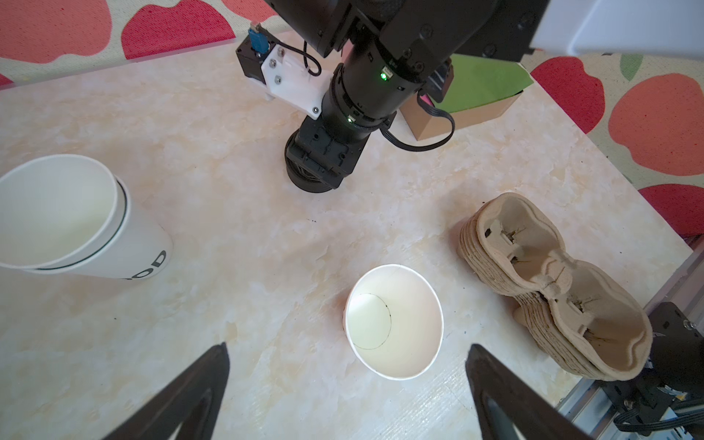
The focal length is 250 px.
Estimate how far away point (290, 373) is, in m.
0.281
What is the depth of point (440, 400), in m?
0.294
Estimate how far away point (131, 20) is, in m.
0.386
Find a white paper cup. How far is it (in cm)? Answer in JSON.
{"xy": [62, 197], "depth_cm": 22.7}
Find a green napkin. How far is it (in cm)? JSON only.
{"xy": [487, 80], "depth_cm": 45.9}
